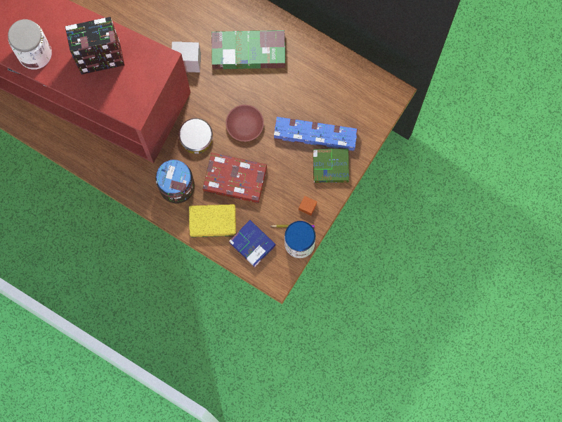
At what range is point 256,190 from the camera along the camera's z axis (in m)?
3.380

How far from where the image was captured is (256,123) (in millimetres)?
3443

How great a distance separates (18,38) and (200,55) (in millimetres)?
583

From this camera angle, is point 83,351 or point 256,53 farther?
point 83,351

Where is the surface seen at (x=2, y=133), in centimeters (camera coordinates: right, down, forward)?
(-84.4, -23.3, 417.3)

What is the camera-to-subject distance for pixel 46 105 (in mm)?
3444

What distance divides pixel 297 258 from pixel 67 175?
1050mm

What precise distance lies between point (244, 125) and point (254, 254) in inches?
13.13

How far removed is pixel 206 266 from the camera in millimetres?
4092

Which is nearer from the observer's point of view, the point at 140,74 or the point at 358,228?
the point at 140,74

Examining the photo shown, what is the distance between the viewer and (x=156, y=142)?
3341mm

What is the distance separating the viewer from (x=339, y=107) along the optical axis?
3.456 m

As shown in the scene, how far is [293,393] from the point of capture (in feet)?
13.184

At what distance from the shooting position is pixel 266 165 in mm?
3394

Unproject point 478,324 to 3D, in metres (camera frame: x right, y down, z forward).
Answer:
(0.582, 0.334, 4.057)

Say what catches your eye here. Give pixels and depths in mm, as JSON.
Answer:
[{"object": "can", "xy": [299, 239], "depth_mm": 3279}, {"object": "jar", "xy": [175, 181], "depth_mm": 3301}]

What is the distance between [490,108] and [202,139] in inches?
45.20

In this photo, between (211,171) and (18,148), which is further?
(18,148)
